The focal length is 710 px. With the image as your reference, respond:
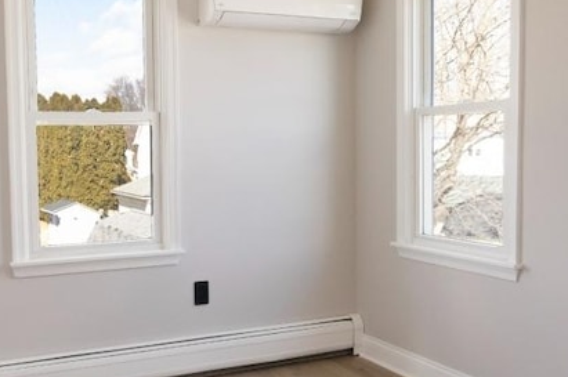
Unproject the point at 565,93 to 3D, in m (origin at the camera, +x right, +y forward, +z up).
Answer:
(1.11, 2.88, 0.38)

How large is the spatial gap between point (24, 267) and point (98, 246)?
0.39m

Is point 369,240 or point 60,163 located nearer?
point 60,163

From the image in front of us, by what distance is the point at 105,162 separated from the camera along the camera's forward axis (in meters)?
3.56

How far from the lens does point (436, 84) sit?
12.0 feet

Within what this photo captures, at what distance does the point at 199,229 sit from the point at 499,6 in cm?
182

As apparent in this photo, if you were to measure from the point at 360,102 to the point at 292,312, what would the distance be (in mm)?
1252

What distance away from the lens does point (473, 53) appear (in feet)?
11.2

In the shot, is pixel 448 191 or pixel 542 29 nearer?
pixel 542 29

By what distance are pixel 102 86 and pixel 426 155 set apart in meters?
1.69

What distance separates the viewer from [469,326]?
3396 mm

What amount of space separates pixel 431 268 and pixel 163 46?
5.76ft

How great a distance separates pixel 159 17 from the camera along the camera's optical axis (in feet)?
11.7

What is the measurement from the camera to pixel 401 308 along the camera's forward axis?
383 centimetres

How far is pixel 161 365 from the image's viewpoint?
3633 mm

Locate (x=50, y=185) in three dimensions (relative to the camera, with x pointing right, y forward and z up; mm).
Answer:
(-1150, 3448, 14)

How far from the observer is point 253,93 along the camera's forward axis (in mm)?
3838

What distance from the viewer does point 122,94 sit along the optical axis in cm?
360

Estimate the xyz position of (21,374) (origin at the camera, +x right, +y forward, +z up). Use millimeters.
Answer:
(-1248, 3310, -887)

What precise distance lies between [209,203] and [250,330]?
2.43ft

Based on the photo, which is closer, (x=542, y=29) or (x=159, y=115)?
(x=542, y=29)
